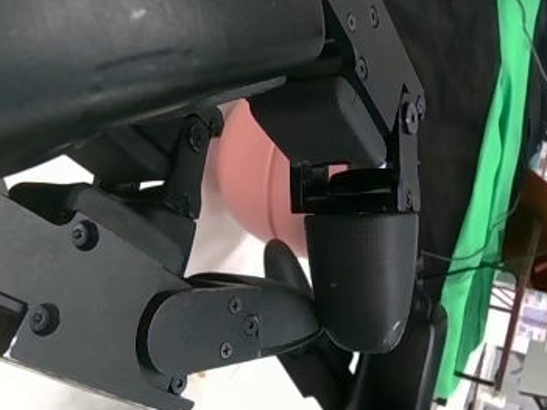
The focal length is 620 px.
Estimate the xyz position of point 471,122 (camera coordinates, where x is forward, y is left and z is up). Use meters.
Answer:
(0.878, -0.288, 0.120)

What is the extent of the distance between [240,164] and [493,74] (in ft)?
2.00

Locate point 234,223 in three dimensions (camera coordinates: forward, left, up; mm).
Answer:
(430, 26, -13)

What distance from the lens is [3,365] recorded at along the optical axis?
0.882ft

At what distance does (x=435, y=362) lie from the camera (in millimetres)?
273

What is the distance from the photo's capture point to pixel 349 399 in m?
0.29

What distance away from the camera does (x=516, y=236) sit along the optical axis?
119.9cm

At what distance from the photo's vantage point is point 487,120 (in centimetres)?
86.9

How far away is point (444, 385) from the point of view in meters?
1.09

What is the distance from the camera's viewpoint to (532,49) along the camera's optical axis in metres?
0.96

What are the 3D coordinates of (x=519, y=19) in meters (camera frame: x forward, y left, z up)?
(0.836, -0.343, 0.260)

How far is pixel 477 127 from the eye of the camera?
2.877 ft

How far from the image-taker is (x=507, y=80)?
0.86 metres
